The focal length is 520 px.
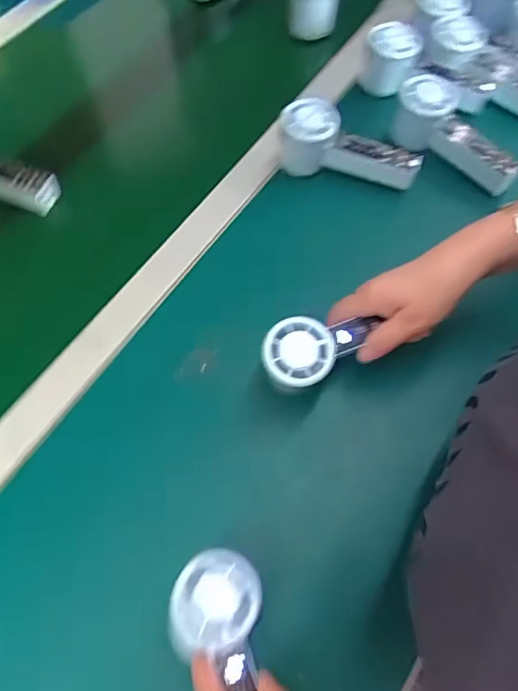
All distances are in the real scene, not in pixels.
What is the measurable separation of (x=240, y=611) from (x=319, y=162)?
0.46 meters

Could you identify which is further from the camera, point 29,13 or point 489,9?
point 29,13

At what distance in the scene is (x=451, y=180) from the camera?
1.976ft

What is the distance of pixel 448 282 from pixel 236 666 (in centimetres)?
31.9

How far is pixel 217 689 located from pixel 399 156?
524mm

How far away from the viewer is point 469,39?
0.64 meters

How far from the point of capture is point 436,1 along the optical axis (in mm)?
665

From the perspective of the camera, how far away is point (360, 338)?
45.2 cm

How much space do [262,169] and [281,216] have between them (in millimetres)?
71

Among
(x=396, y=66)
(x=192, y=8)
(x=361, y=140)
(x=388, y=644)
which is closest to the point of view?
(x=388, y=644)

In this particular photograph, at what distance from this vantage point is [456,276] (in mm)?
423

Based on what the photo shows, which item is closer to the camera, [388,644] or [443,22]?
[388,644]

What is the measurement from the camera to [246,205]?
592mm

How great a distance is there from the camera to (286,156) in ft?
1.99

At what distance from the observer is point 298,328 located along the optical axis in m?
0.44

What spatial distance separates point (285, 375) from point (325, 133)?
0.29 meters

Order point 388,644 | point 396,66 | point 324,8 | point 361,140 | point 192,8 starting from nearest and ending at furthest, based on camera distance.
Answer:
point 388,644 → point 361,140 → point 396,66 → point 324,8 → point 192,8

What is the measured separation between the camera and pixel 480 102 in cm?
64.3

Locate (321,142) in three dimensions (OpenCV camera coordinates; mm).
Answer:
(68, -221, 573)

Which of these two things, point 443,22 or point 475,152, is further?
point 443,22

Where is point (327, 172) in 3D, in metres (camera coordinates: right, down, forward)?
(0.079, -0.199, 0.606)

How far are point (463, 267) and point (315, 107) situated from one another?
10.68 inches

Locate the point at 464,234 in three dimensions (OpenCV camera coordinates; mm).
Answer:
(173, -94, 444)
